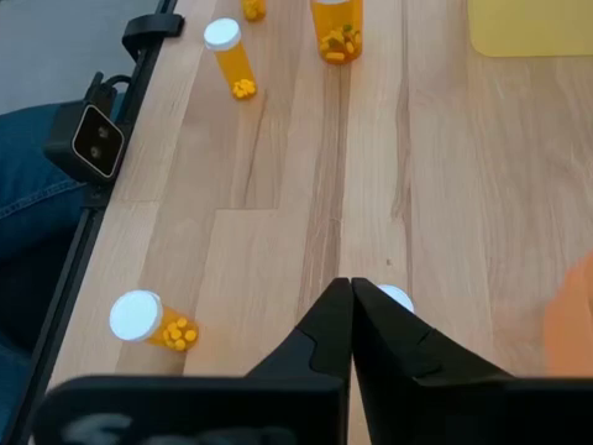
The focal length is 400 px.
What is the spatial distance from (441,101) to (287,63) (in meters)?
0.137

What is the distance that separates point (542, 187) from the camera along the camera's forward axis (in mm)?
267

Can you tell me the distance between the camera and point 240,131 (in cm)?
32.9

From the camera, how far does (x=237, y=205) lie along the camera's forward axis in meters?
0.299

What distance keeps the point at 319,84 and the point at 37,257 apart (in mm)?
570

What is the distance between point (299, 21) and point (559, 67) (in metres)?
0.224

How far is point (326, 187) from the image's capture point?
294 mm

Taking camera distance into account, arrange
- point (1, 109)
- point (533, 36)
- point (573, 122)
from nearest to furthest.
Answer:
point (573, 122) < point (533, 36) < point (1, 109)

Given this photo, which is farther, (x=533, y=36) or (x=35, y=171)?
(x=35, y=171)

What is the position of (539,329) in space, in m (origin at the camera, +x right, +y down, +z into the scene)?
(0.144, 0.063, 0.230)

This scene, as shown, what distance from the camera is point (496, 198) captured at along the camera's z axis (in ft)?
0.882

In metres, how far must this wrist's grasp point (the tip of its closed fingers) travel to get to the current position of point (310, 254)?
0.166

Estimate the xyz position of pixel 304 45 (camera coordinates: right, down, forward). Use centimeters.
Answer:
(0.7, -15.9, 35.9)

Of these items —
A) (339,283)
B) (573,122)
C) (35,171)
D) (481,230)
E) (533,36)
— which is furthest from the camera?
(35,171)

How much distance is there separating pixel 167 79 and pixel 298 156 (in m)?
0.155

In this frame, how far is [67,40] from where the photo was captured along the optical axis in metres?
1.749

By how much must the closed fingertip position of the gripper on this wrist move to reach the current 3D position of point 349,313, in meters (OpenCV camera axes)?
(-0.003, 0.000, -0.027)

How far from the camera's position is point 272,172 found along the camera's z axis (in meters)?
0.307

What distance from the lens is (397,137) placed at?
0.302 m

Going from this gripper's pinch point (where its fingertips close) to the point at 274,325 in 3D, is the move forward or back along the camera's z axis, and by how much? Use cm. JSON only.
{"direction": "forward", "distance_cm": 14.9}

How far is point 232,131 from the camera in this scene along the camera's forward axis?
330 mm

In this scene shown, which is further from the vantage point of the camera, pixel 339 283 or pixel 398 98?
pixel 398 98

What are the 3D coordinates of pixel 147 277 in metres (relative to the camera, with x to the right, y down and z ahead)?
(-0.106, 0.039, 0.287)

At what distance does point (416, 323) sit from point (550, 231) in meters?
0.227

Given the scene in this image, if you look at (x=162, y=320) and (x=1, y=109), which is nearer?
(x=162, y=320)

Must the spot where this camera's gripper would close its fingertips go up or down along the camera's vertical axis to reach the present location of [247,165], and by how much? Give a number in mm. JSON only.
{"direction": "up", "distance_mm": 64}

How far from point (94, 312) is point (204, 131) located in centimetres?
16.1
